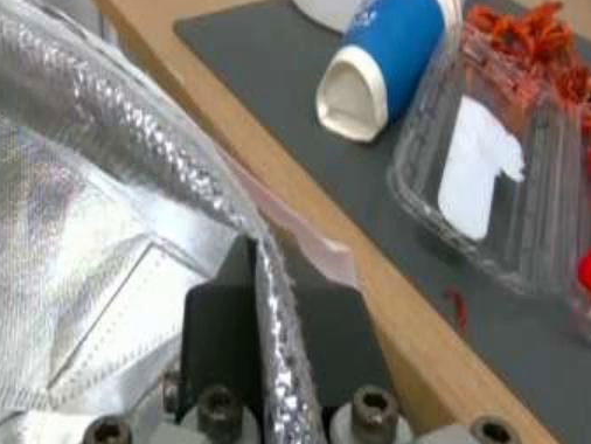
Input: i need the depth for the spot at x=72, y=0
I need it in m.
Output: 1.203 m
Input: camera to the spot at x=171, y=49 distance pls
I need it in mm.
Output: 528 mm
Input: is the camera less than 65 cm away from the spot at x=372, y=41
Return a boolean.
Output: true
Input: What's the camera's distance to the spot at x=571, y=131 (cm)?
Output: 43.5 cm
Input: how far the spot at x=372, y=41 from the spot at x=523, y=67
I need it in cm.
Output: 17.1 cm
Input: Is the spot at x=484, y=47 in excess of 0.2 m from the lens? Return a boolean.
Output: true
